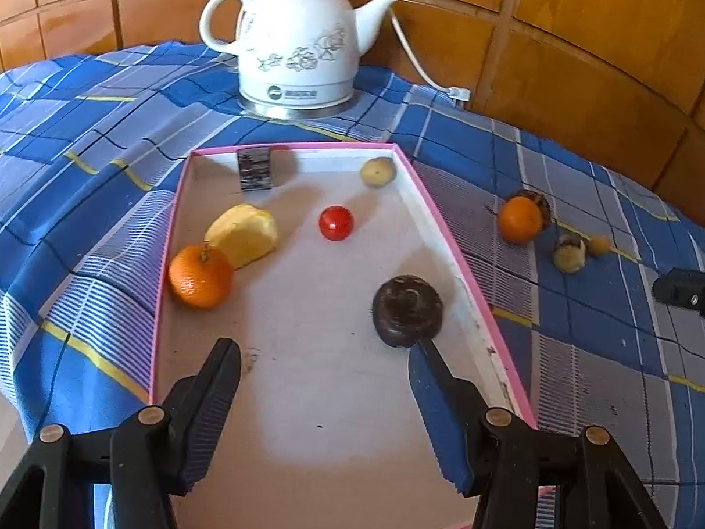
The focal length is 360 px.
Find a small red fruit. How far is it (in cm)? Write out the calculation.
Position in the image: (337, 222)
Endpoints: (336, 205), (336, 240)
Size in pixels = 240 - 205 = 35 px
True size ≈ 2.5 cm
Distance = focal length · true size / size in pixels = 360 · 2.5 / 35 = 25.7 cm
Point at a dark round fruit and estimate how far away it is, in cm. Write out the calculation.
Position in the image: (405, 306)
Endpoints: (373, 323), (439, 297)
Size in pixels = √((439 - 373)² + (323 - 297)²) = 71 px
True size ≈ 4.2 cm
Distance = focal length · true size / size in pixels = 360 · 4.2 / 71 = 21.3 cm
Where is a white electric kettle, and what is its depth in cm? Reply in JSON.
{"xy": [298, 43], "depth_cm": 33.6}
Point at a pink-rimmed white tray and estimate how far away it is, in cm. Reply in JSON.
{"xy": [324, 476], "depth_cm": 15.4}
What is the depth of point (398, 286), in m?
0.21
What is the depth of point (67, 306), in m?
0.20
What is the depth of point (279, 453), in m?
0.16
